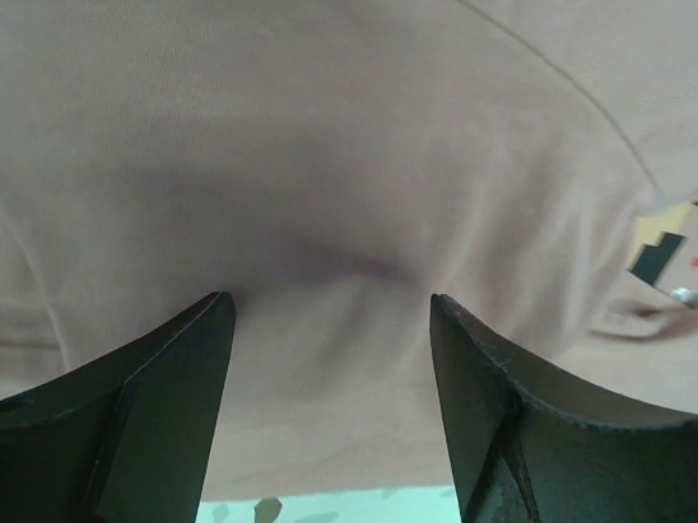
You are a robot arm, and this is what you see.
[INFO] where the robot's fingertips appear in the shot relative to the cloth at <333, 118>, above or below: below
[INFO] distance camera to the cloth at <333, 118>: 14.4cm
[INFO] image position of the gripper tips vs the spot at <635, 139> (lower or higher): lower
